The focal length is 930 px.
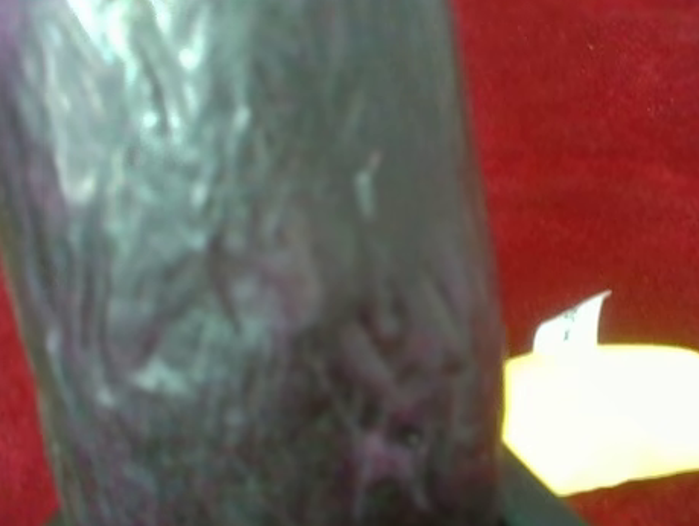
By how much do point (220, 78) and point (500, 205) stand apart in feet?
0.907

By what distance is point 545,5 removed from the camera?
1.231ft

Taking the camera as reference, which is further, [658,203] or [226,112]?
[658,203]

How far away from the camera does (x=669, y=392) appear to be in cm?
27.5

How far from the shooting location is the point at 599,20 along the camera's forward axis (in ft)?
1.208

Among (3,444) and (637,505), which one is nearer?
(637,505)

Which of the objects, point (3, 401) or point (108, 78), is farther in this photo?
point (3, 401)

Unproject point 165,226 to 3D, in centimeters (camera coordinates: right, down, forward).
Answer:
(-1.5, -0.3, 7.6)

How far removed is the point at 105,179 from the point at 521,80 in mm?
307

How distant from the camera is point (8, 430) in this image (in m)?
0.339

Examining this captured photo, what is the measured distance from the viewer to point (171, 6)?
72 mm

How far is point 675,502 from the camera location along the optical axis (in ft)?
0.941

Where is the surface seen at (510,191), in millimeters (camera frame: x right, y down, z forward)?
(59, -26, 343)

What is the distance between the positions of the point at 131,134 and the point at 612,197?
28.5 cm

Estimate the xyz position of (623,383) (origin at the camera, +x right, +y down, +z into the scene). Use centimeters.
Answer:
(8.2, 3.6, 27.6)

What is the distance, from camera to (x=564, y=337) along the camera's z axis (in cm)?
28.9

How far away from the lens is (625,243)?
1.072ft

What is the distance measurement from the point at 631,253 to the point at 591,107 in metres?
0.062

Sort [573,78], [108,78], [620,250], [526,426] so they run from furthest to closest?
[573,78]
[620,250]
[526,426]
[108,78]

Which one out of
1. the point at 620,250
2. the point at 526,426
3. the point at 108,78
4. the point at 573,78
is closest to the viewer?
the point at 108,78

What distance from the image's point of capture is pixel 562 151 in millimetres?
347

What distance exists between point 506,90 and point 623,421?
144 mm

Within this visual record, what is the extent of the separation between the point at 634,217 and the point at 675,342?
0.160 ft
